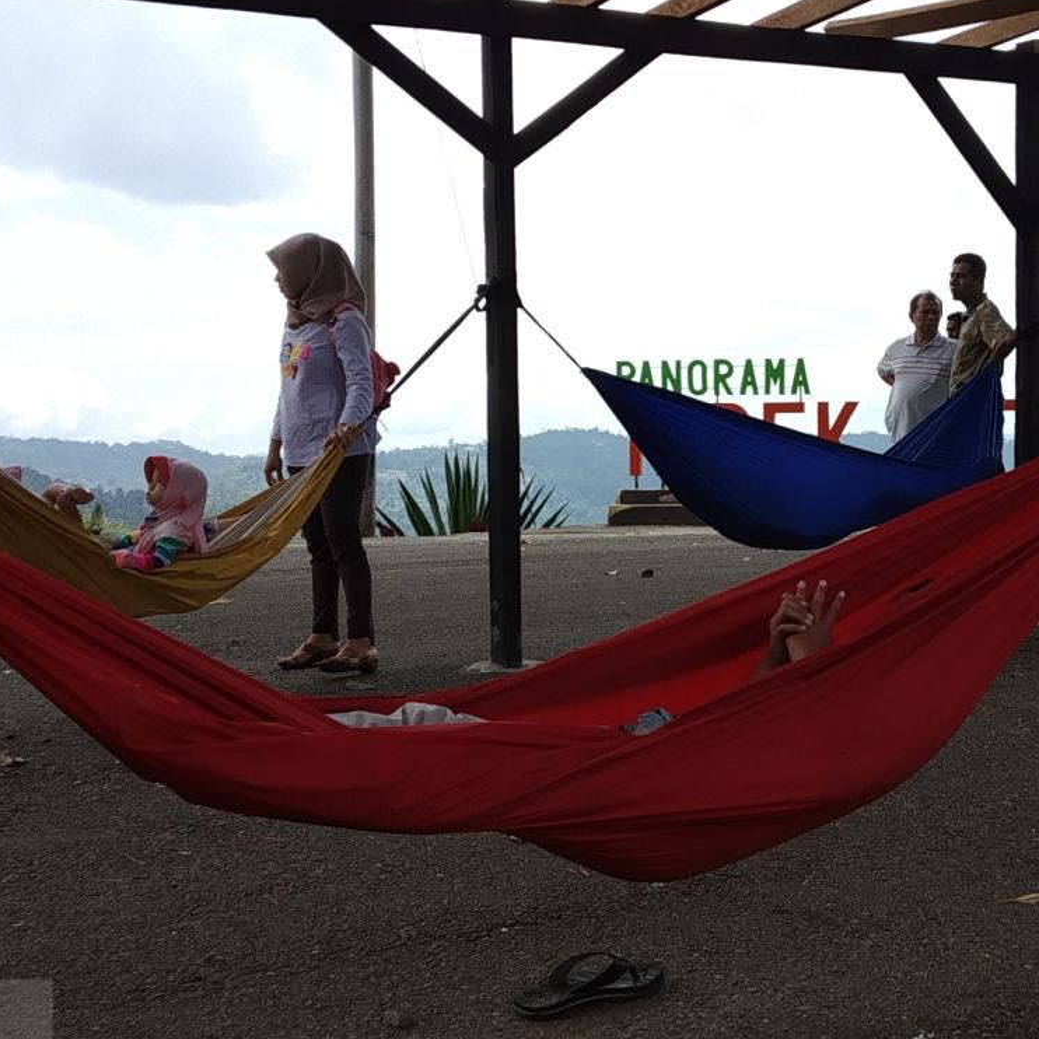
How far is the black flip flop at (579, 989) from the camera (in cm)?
205.7
